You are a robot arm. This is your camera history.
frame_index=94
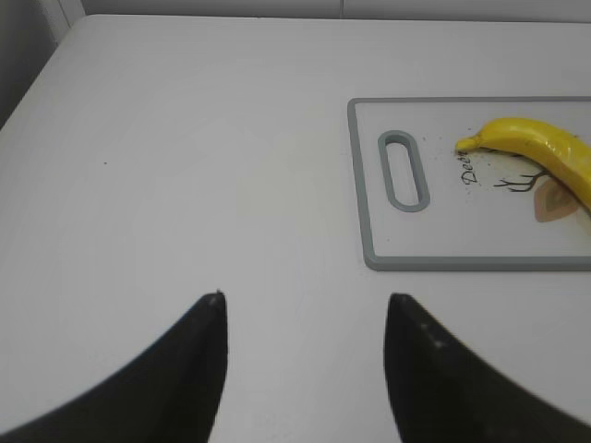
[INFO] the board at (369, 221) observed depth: 0.413 metres
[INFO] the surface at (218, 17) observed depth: 0.649 metres
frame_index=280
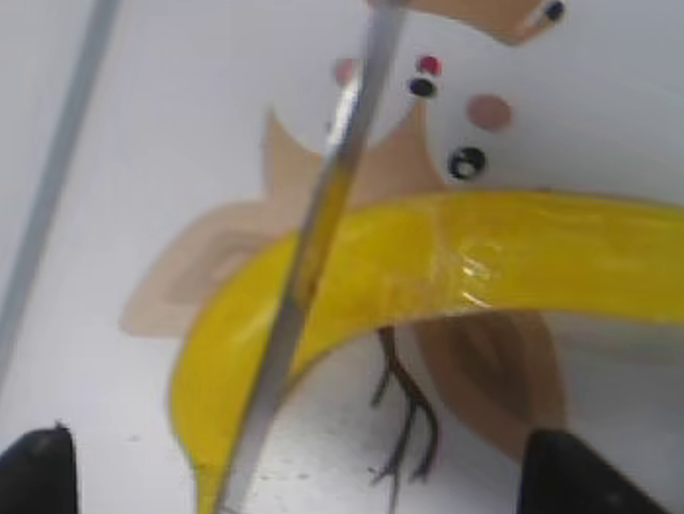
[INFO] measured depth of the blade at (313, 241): 0.267 metres
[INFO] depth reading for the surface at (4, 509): 0.094 metres
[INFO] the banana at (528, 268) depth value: 0.261 metres
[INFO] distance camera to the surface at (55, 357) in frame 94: 0.343 metres
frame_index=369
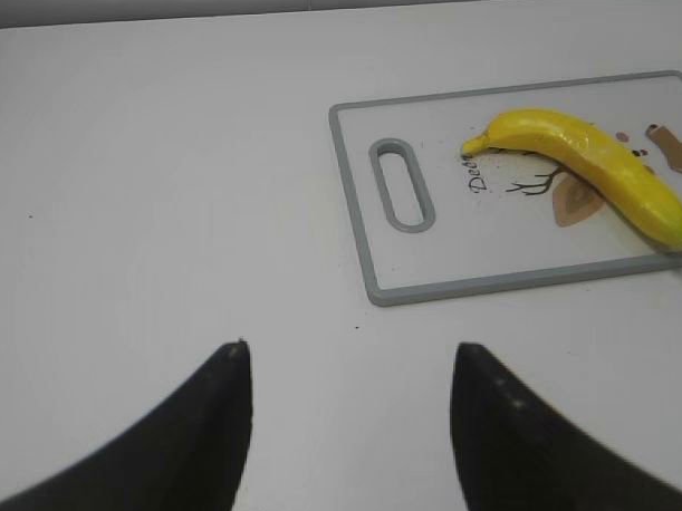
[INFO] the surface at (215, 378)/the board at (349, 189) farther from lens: The board at (349, 189)
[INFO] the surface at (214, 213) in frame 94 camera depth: 0.427 metres
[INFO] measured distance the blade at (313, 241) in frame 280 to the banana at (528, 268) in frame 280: 0.059 metres
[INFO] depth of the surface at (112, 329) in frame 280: 0.299 metres
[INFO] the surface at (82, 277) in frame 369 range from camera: 0.410 metres
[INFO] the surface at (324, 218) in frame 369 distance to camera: 0.444 metres
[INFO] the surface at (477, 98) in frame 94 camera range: 0.524 metres
